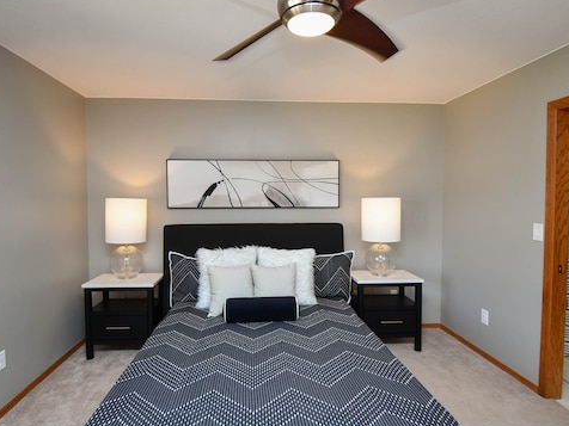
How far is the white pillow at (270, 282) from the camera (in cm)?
271.5
